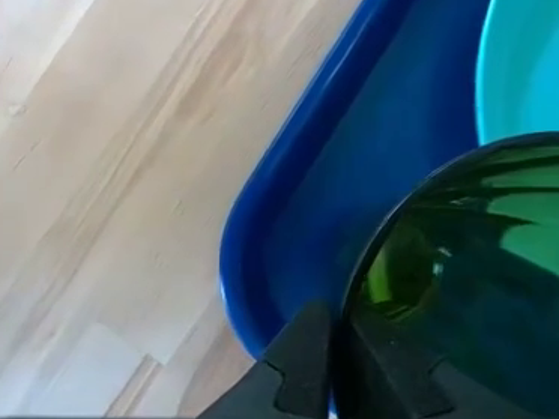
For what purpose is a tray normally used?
A tray is normally used for carrying or holding items such as dishes and food.
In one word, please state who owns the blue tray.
Unknown
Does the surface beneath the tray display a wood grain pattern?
Yes, it does.
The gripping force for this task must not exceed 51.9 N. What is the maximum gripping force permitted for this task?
The maximum permitted gripping force is 51.9 N.
Estimate, in the real 3D scene, the distance from the tray @ <299, 211> to the point at <95, 215>.
Roughly 4.2 inches
In three-dimensional space, how far apart are the point at <281, 268> and the point at <221, 346>?
Roughly 2.1 inches
